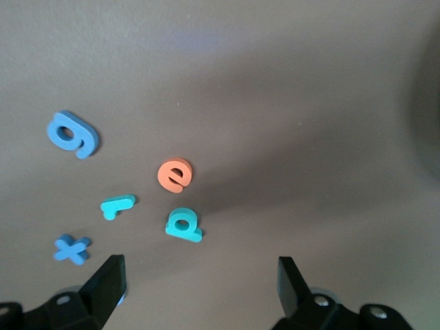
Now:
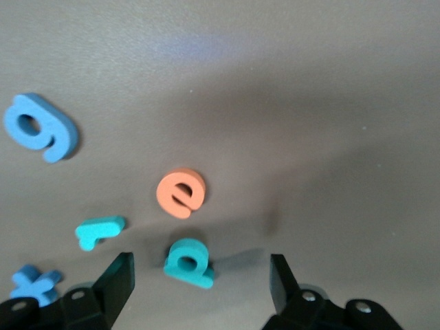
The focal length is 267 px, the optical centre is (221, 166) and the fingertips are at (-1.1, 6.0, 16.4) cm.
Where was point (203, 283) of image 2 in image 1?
[194, 238]
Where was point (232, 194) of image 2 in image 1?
[212, 173]
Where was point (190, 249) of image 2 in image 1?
[183, 214]
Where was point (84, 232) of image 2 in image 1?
[107, 207]
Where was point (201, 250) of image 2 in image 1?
[191, 215]
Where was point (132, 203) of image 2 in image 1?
[140, 184]
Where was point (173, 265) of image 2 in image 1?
[172, 226]
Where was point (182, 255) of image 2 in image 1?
[178, 219]
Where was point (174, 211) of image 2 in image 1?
[171, 188]
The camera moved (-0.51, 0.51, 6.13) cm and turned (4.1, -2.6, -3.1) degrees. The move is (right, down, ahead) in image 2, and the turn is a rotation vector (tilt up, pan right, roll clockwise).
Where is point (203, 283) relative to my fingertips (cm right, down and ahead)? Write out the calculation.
Match in image 1: (194, 238)
Lens distortion: small
Corrected for the turn = (194, 238) rotated by (-4.1, 2.6, 3.1) degrees = (201, 257)
Shift in y = 257 − 283 = -26 px
Pixels from centre = 257 − 166 = 91 px
Depth = (focal length × move down − pixels from centre × move ahead) / shift = (267 × 0.51 − 91 × 6.13) / (-26) = (136.17 − 557.83) / (-26) = -421.66 / (-26) = 16.2 cm
Right of the camera = (x − centre x) × depth / focal length = (203 − 221) × 16.2 / 267 = -1.1 cm
Down from the camera = (y − centre y) × depth / focal length = (283 − 166) × 16.2 / 267 = 7.1 cm
From the fingertips = (right, down, depth) − fingertips = (-1.1, 7.1, 16.2) − (-1.1, 6.0, 16.4) = (0.0, 1.1, -0.2) cm
Between the fingers? maybe
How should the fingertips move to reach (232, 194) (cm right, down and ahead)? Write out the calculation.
Match in image 1: (212, 173)
Lens distortion: small
Corrected for the turn = (212, 173) rotated by (-4.1, 2.6, 3.1) degrees = (223, 192)
Shift in x = 223 − 232 = -9 px, too small to triangulate
Depth by eye ≈ 15.0 cm
Right of the camera = (x − centre x) × depth / focal length = (232 − 221) × 15.0 / 267 = 0.6 cm
Down from the camera = (y − centre y) × depth / focal length = (194 − 166) × 15.0 / 267 = 1.6 cm
From the fingertips = (right, down, depth) − fingertips = (0.6, 1.6, 15.0) − (-1.1, 6.0, 16.4) = (1.7, -4.4, -1.4) cm
Between the fingers? no
